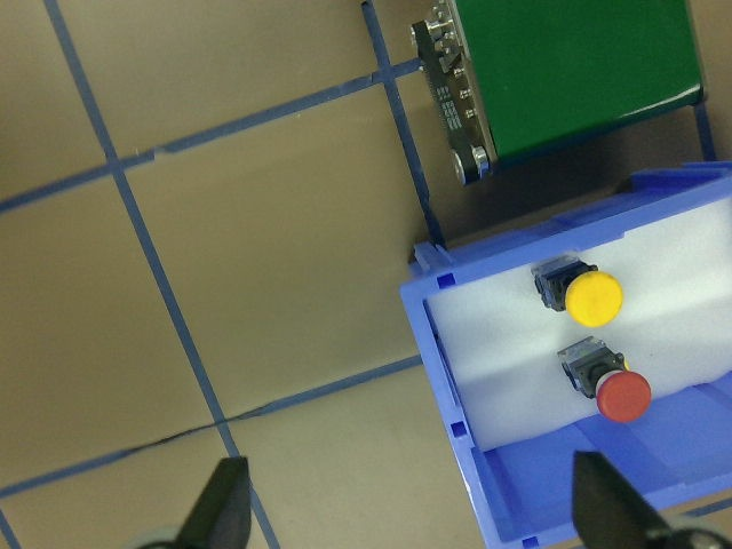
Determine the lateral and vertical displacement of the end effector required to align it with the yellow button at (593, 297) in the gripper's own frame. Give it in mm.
right: 140 millimeters and up: 20 millimeters

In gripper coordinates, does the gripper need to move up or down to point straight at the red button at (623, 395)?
down

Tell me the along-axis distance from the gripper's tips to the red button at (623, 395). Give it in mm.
217 millimeters

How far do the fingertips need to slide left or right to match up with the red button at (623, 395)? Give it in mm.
right: 171 millimeters

